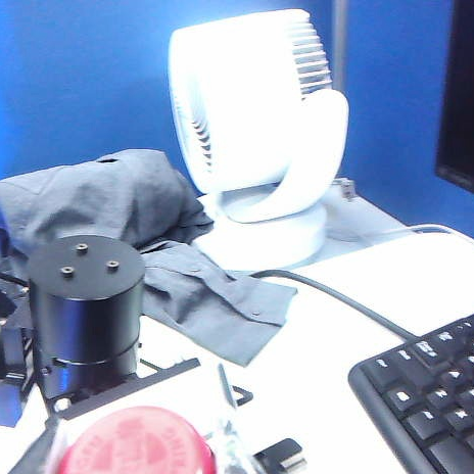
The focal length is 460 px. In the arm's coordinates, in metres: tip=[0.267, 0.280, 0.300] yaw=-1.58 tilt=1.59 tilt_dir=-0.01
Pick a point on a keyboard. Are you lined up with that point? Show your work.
Keyboard: at (430, 392)
Going straight down, the gripper lands at: (140, 424)
Gap right in the picture: about 0.160 m
Gap up in the picture: about 0.175 m
Picture right, in the arm's axes = (cos(yaw), sin(yaw)) = (cos(-1.58), sin(-1.58)) = (-0.009, -1.000)
Picture up, in the arm's axes = (-sin(yaw), cos(yaw)) = (1.000, -0.009)
Move = gap right * picture right + gap up * picture up = 0.160 * (-0.009, -1.000) + 0.175 * (1.000, -0.009) = (0.174, -0.162) m
Goal = tip + move = (0.267, 0.280) + (0.174, -0.162) = (0.441, 0.118) m
Distance to move = sqrt(0.174^2 + (-0.162)^2) = 0.238 m
Lined up (within 0.02 m)? 0.238 >= 0.02, so no
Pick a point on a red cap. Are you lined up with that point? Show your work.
Red cap: at (142, 448)
Going straight down, the gripper lands at: (140, 424)
Gap right in the picture: about 0.001 m
Gap up in the picture: about -0.006 m
Picture right, in the arm's axes = (cos(yaw), sin(yaw)) = (cos(-1.58), sin(-1.58)) = (-0.009, -1.000)
Picture up, in the arm's axes = (-sin(yaw), cos(yaw)) = (1.000, -0.009)
Move = gap right * picture right + gap up * picture up = 0.001 * (-0.009, -1.000) + (-0.006) * (1.000, -0.009) = (-0.006, -0.001) m
Goal = tip + move = (0.267, 0.280) + (-0.006, -0.001) = (0.261, 0.279) m
Distance to move = sqrt((-0.006)^2 + (-0.001)^2) = 0.006 m
Lined up (within 0.02 m)? 0.006 < 0.02, so yes
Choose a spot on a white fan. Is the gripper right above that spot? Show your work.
White fan: at (261, 117)
Going straight down, the gripper lands at: (140, 424)
Gap right in the picture: about 0.073 m
Gap up in the picture: about 0.425 m
Picture right, in the arm's axes = (cos(yaw), sin(yaw)) = (cos(-1.58), sin(-1.58)) = (-0.009, -1.000)
Picture up, in the arm's axes = (-sin(yaw), cos(yaw)) = (1.000, -0.009)
Move = gap right * picture right + gap up * picture up = 0.073 * (-0.009, -1.000) + 0.425 * (1.000, -0.009) = (0.424, -0.077) m
Goal = tip + move = (0.267, 0.280) + (0.424, -0.077) = (0.691, 0.203) m
Distance to move = sqrt(0.424^2 + (-0.077)^2) = 0.431 m
Lined up (within 0.02 m)? 0.431 >= 0.02, so no
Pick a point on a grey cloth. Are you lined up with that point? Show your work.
Grey cloth: at (129, 196)
Going straight down, the gripper lands at: (140, 424)
Gap right in the picture: about -0.075 m
Gap up in the picture: about 0.397 m
Picture right, in the arm's axes = (cos(yaw), sin(yaw)) = (cos(-1.58), sin(-1.58)) = (-0.009, -1.000)
Picture up, in the arm's axes = (-sin(yaw), cos(yaw)) = (1.000, -0.009)
Move = gap right * picture right + gap up * picture up = -0.075 * (-0.009, -1.000) + 0.397 * (1.000, -0.009) = (0.398, 0.071) m
Goal = tip + move = (0.267, 0.280) + (0.398, 0.071) = (0.665, 0.351) m
Distance to move = sqrt(0.398^2 + 0.071^2) = 0.404 m
Lined up (within 0.02 m)? 0.404 >= 0.02, so no
